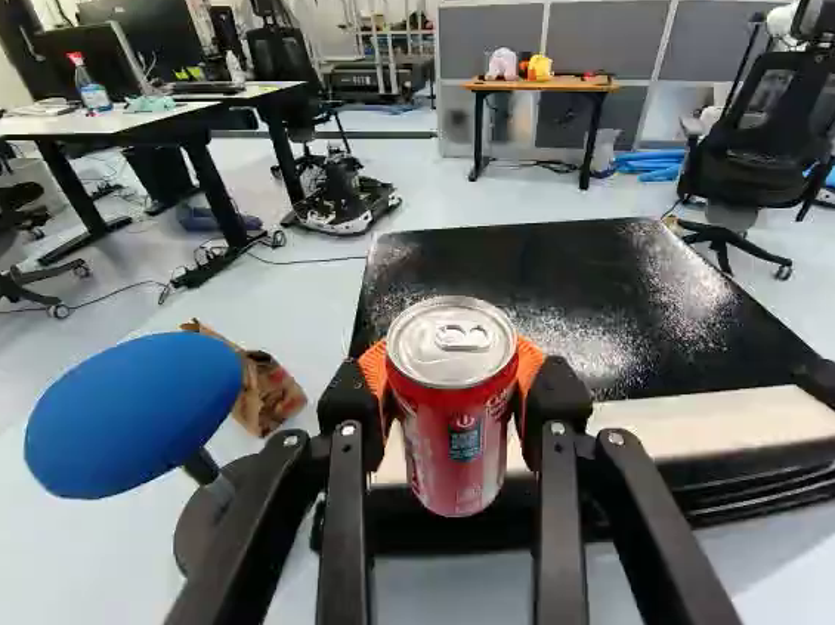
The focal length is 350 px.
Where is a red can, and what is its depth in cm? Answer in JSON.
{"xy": [451, 345], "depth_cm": 15.0}
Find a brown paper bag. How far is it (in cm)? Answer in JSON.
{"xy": [274, 396], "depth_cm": 107.9}
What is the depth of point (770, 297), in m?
1.636
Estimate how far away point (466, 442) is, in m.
0.154
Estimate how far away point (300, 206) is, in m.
2.212
